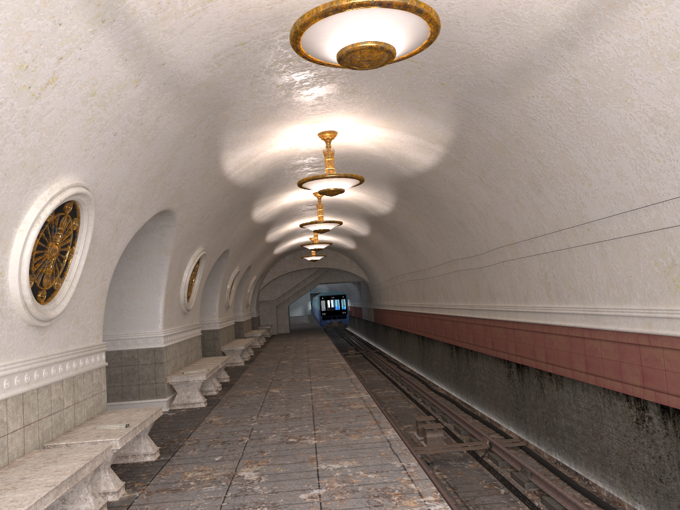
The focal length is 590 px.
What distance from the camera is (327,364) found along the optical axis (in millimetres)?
13882

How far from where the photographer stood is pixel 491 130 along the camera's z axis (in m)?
6.98

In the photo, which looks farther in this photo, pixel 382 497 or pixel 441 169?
pixel 441 169

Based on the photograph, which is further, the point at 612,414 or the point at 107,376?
the point at 107,376

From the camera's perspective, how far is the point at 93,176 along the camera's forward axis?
5121mm

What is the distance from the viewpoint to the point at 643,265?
5.78m

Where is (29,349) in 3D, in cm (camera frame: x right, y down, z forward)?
(-247, 75, 468)

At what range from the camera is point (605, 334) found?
6678 mm

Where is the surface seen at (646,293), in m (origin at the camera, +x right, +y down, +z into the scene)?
(3.02, 0.38, 5.81)

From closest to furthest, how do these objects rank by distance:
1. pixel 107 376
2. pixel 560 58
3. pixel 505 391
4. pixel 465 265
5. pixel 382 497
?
1. pixel 382 497
2. pixel 560 58
3. pixel 107 376
4. pixel 505 391
5. pixel 465 265

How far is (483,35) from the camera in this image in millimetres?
5232

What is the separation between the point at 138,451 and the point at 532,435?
6.18 meters

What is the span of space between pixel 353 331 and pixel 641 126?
126ft

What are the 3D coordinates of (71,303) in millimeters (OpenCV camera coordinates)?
(-2501, 454, 5482)

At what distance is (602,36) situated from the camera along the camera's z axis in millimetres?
4452

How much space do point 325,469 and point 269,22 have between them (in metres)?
3.96

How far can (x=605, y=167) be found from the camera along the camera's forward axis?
225 inches

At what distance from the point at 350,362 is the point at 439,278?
1121 centimetres

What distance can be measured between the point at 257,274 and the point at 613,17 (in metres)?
20.1

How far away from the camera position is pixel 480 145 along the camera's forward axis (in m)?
7.55

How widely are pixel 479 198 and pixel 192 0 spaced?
5902mm

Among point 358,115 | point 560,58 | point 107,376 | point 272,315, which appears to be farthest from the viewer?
point 272,315

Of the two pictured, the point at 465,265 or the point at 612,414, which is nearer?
the point at 612,414
